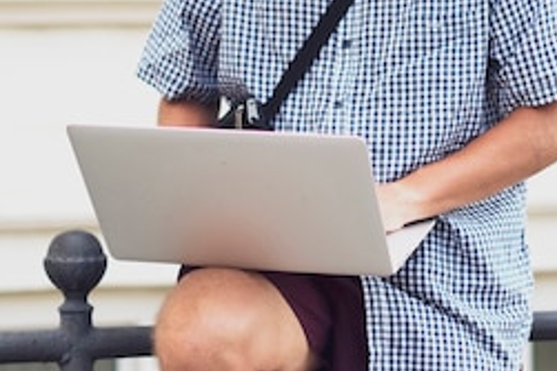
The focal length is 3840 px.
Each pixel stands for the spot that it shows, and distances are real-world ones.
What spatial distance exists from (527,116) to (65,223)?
445 cm

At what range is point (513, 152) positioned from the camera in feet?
18.2

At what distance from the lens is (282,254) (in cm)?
537

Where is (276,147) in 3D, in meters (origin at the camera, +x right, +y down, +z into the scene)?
(0.00, -0.05, 5.02)

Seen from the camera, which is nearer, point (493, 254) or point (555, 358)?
point (493, 254)

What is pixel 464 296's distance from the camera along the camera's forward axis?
562 cm

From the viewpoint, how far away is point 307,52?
18.5 ft

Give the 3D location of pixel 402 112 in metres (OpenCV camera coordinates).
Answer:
(0.18, -0.11, 5.60)

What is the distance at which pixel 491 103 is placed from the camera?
18.9ft

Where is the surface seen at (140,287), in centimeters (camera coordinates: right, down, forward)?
(-37, 27, 1025)

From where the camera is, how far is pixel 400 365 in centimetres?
552

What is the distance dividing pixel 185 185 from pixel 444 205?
42 centimetres

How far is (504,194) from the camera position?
577cm

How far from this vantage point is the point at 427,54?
5.59 metres

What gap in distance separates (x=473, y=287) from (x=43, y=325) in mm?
4674

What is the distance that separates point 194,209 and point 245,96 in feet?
1.77

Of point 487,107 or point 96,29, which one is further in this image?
point 96,29

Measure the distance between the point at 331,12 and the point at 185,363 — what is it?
0.68 m

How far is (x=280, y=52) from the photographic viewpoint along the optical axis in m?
5.73

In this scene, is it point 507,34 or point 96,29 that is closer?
point 507,34

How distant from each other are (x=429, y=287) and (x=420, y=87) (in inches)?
11.5
